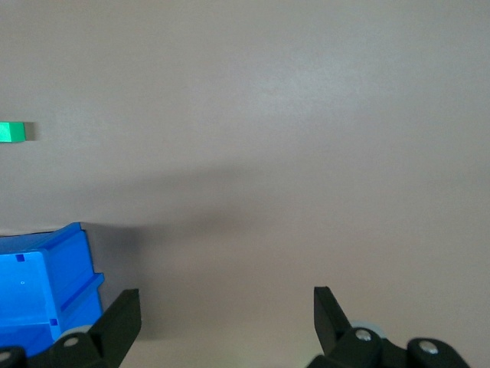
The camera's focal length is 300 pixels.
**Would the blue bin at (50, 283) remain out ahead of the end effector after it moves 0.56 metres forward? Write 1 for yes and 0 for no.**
0

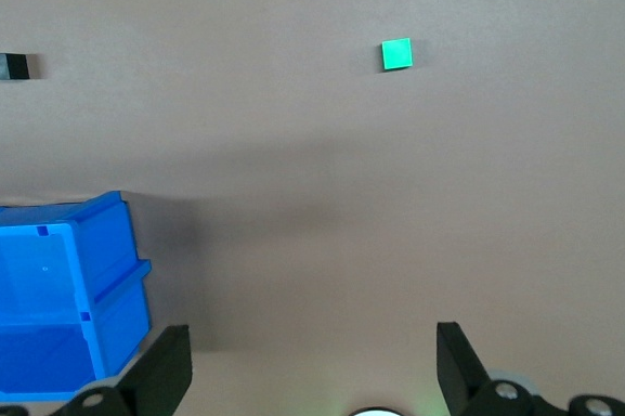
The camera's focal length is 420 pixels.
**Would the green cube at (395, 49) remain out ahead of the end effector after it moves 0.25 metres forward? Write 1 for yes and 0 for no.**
1

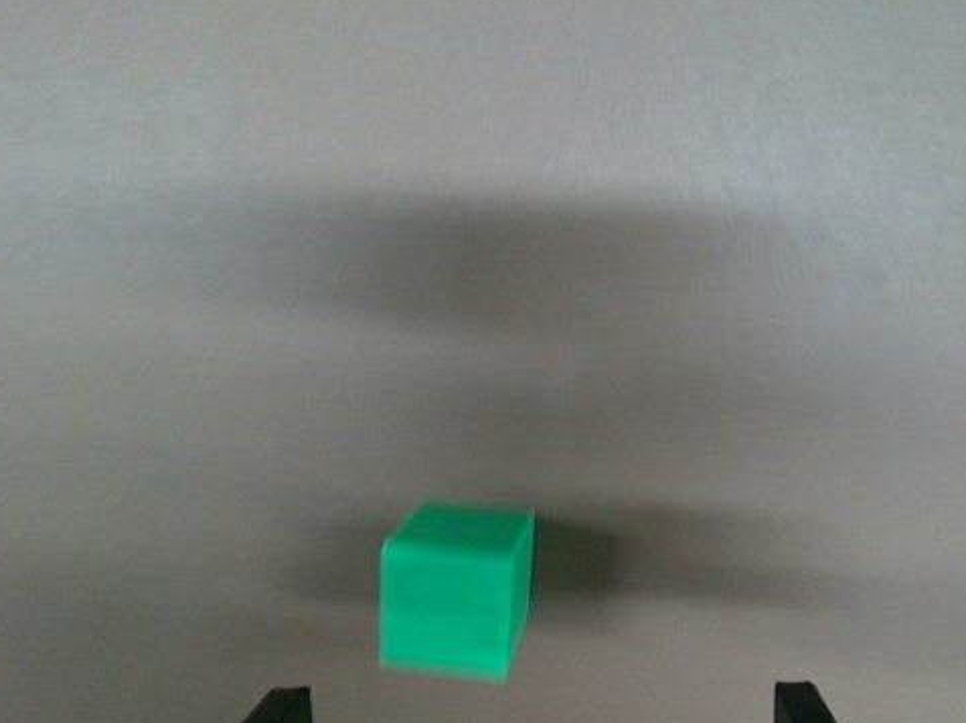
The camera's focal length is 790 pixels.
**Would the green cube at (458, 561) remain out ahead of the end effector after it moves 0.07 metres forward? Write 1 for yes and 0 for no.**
0

